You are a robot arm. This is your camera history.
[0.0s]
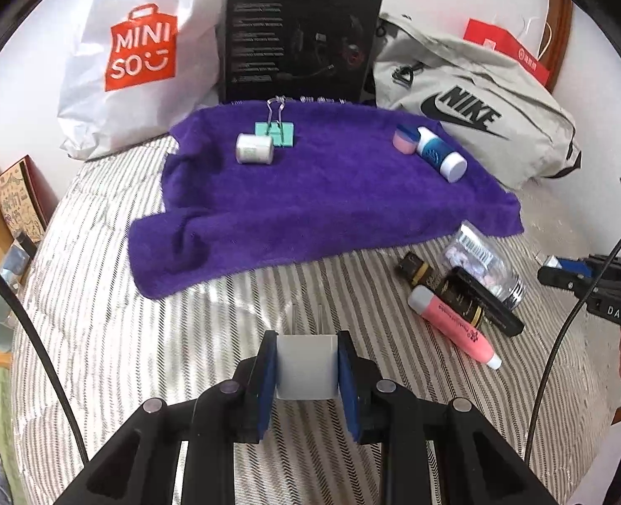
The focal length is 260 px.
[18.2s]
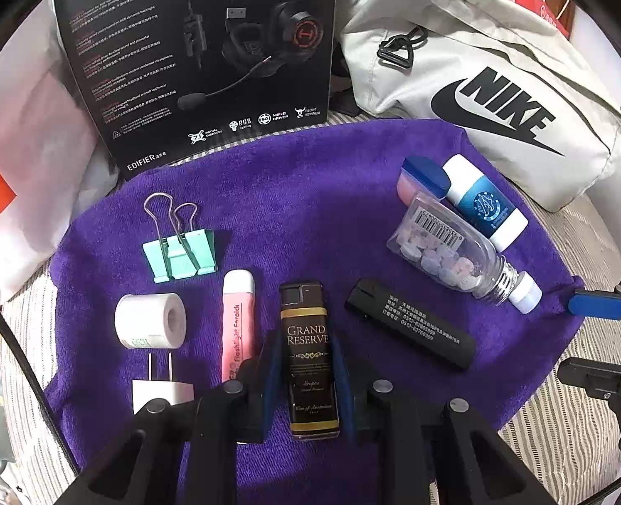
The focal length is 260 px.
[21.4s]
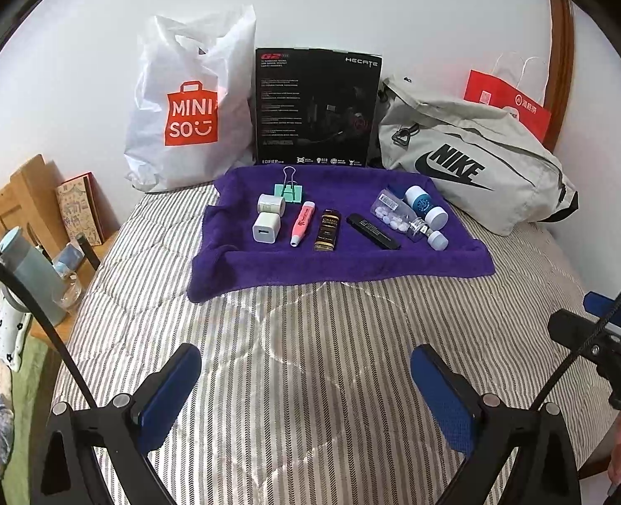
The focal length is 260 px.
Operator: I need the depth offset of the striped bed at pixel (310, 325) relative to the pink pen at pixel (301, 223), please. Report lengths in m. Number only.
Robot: -0.086
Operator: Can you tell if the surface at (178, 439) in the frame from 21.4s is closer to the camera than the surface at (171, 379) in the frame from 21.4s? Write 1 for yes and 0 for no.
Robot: 0
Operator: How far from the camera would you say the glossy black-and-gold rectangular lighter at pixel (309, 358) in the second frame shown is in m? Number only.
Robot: 0.110
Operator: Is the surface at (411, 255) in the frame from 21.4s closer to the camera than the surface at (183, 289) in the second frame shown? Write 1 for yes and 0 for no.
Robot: 0
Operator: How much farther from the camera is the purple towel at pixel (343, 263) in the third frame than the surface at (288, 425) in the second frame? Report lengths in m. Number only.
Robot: 0.157
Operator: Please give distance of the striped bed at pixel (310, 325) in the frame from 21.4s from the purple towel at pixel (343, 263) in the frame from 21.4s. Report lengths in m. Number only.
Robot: 0.071
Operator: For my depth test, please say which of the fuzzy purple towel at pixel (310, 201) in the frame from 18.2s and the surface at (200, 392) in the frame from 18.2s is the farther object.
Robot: fuzzy purple towel at pixel (310, 201) in the frame from 18.2s
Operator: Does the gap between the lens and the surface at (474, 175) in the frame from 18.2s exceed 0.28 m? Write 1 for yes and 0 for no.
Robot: 0
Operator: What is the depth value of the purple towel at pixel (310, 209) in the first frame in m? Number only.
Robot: 0.155
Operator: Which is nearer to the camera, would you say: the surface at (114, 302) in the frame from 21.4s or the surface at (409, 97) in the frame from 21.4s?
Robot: surface at (114, 302) in the frame from 21.4s
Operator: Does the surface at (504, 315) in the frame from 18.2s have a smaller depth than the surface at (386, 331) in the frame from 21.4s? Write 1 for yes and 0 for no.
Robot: 1
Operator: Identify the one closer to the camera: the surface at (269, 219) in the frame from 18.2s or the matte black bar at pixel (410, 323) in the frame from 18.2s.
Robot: matte black bar at pixel (410, 323) in the frame from 18.2s
